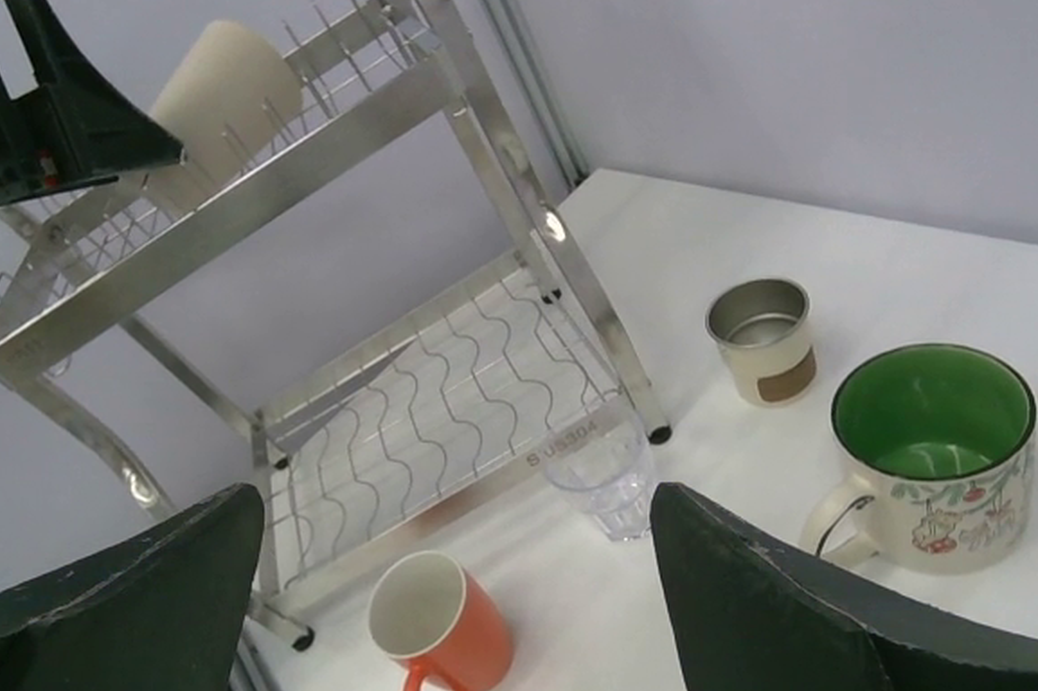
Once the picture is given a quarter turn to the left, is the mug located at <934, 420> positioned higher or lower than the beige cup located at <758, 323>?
higher
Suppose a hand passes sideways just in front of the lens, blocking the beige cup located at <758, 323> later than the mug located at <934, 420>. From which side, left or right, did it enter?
right
